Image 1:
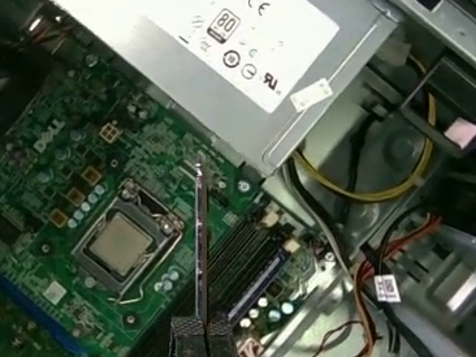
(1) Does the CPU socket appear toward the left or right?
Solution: Left
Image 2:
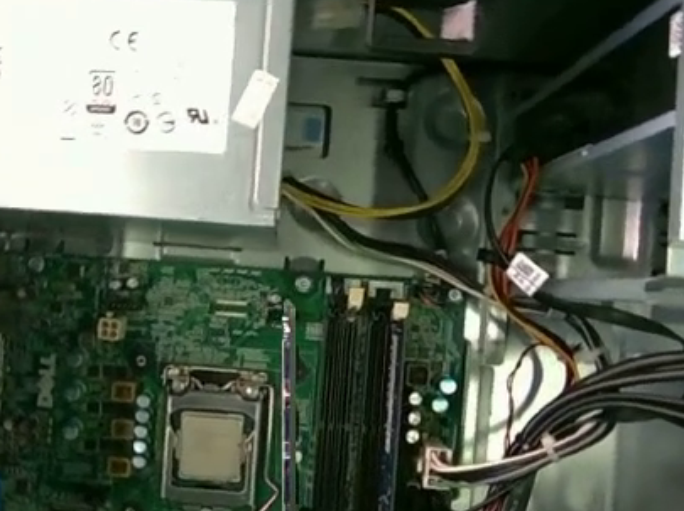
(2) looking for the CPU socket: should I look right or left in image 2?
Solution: Left
